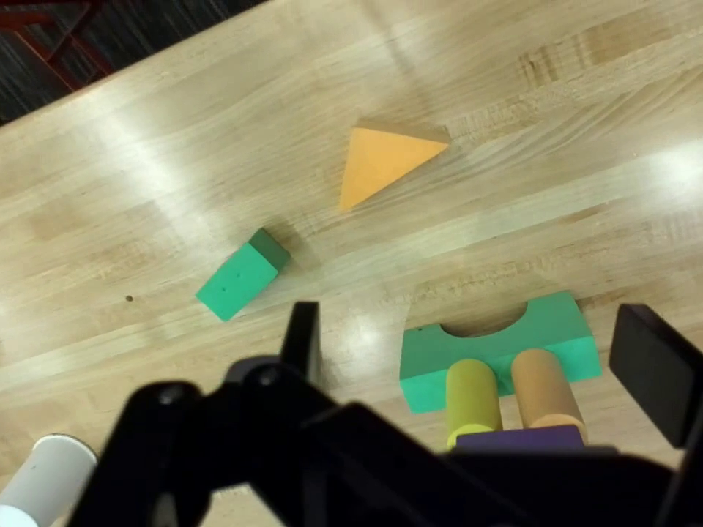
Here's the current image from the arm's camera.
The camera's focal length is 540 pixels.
> How much distance separates the camera from the small green arch seen at (x=239, y=281)? Report lengths in centimeters. Just the number.
46.2
> How much distance separates the camera from the surface at (x=378, y=422)? Report lengths in centimeters. Just the number.
9.2
> How much distance separates the camera from the orange wedge seen at (x=380, y=162)? Report lengths in centimeters. Just the number.
40.1
> How much distance separates the camera from the surface at (x=17, y=457)? Report lengths in centimeters. Just the number.
64.9
> How much distance separates the camera from the surface at (x=250, y=137)? Report lengths in centimeters. Just the number.
44.8
> How much distance separates the camera from the surface at (x=519, y=166)? Report lengths in centimeters. Just the number.
42.6
